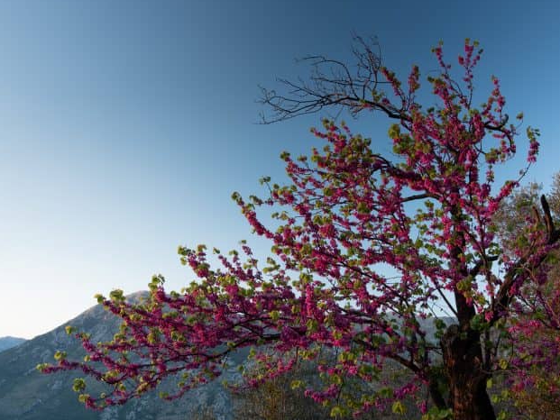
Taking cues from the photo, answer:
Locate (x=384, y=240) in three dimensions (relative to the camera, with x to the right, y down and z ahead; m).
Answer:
(1.93, 0.55, 7.43)

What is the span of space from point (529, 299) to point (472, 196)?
7.57 feet

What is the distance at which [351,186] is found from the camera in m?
7.96

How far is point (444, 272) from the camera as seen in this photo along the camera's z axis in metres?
6.72

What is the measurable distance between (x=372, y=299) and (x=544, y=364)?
3913mm

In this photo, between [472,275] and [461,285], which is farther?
[472,275]

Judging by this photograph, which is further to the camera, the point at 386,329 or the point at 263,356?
the point at 263,356

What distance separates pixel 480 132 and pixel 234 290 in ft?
18.4

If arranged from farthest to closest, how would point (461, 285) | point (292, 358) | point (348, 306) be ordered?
point (292, 358), point (348, 306), point (461, 285)

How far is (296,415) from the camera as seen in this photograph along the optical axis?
73.9ft

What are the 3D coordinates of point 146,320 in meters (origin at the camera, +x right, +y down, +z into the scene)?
(-2.28, 1.92, 7.40)

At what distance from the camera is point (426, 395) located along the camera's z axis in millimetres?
7505

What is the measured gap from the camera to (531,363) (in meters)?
6.96

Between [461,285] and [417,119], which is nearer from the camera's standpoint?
[461,285]

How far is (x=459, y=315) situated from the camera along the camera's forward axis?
23.4ft

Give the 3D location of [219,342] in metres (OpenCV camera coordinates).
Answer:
(-1.01, 2.28, 7.23)

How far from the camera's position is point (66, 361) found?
755cm

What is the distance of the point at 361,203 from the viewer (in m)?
7.11

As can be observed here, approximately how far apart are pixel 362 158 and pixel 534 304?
4.26 meters

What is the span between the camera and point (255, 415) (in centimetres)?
1201

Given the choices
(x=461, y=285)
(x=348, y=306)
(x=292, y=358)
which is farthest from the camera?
(x=292, y=358)

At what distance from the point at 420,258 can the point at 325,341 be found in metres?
2.16

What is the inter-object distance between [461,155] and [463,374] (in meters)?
3.96
